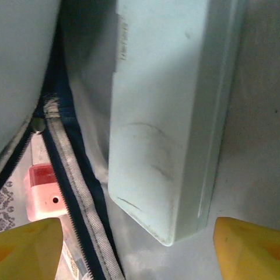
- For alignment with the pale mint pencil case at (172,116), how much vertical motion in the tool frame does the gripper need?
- Up: 1.6 inches.
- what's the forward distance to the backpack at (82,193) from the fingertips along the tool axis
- Roughly 2.4 inches.
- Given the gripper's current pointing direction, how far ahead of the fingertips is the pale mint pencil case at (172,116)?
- Roughly 0.7 inches.
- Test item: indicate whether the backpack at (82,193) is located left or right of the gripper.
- Left.
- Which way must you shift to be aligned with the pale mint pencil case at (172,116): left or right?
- Right.
